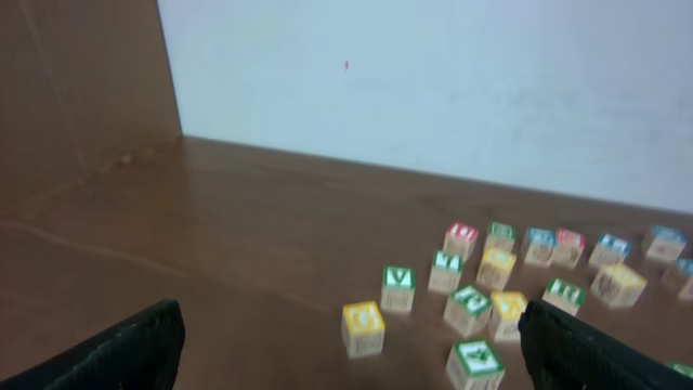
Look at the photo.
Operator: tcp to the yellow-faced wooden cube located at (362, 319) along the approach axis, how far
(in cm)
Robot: 15.1 centimeters
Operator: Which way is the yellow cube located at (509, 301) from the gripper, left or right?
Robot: Right
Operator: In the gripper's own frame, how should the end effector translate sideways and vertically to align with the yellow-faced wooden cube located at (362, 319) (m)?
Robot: 0.012 meters right / 0.153 meters down
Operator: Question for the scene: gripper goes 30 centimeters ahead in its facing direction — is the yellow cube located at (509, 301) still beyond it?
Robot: No
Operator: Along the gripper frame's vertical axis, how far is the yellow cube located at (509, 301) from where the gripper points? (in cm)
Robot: 15.8 centimeters down
